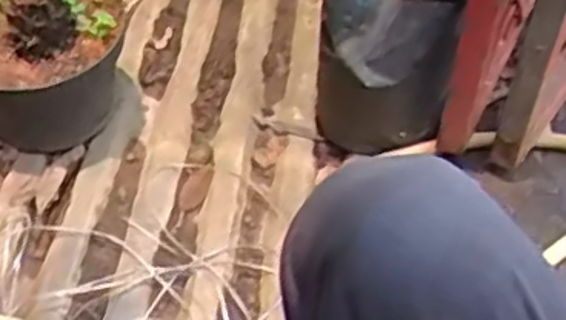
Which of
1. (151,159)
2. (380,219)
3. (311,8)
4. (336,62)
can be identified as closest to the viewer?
(380,219)

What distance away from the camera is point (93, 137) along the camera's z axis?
1.091 meters

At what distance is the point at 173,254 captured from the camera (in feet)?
3.214

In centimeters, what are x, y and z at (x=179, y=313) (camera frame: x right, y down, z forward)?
(-11.0, 16.2, 93.4)

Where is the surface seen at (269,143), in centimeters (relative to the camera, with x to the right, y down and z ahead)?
(-1.6, -2.0, 110.4)

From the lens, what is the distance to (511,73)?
118.7 centimetres

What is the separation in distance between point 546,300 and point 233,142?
0.706 metres

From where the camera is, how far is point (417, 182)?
1.420ft

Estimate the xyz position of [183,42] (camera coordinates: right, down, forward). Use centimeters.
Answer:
(-13.8, -16.3, 121.4)

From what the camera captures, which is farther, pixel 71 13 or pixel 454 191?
pixel 71 13

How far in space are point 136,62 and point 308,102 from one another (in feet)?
0.871

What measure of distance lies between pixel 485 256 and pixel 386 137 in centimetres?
60.5

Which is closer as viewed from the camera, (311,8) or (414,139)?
(414,139)

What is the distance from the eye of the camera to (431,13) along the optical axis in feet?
2.967

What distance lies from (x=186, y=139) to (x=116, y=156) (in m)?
0.093

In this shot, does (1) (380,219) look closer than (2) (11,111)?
Yes

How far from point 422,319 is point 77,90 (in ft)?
2.456

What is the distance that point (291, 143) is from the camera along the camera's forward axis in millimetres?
1096

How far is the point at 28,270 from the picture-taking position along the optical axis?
965 mm

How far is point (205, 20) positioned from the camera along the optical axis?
1255 millimetres

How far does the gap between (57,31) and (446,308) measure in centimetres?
69.3

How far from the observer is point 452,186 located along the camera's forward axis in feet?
1.442

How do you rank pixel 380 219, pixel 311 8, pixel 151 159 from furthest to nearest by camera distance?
pixel 311 8 > pixel 151 159 > pixel 380 219
